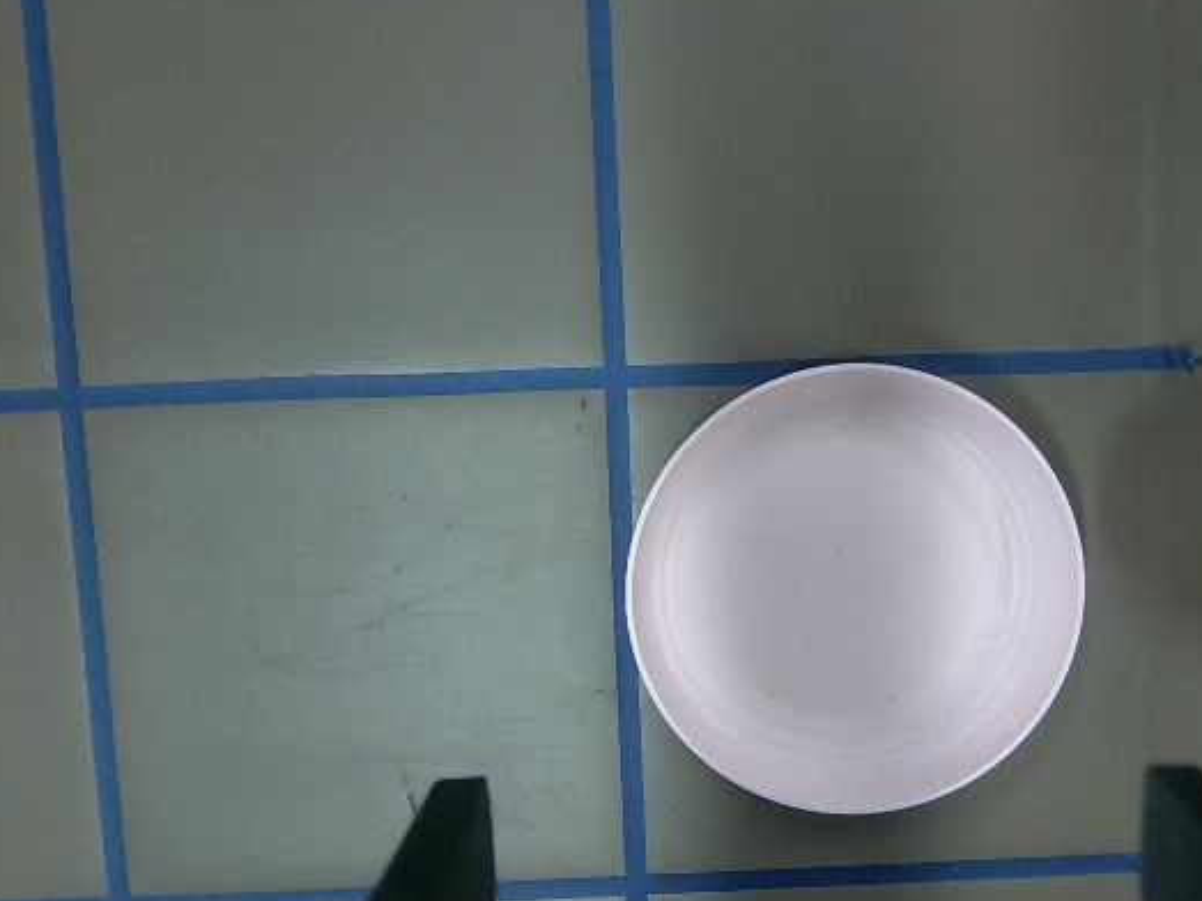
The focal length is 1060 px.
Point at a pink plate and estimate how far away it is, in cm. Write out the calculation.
Position in the image: (853, 561)
Endpoints: (628, 588), (1083, 588)
Size in pixels = 1083 - 628 = 455 px
Real size ≈ 19.9 cm
Distance from the camera = focal length * real size / size in pixels = 1060 * 19.9 / 455 = 46.4 cm
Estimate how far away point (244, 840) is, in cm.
49.3
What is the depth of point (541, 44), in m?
0.459
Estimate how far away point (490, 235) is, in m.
0.467
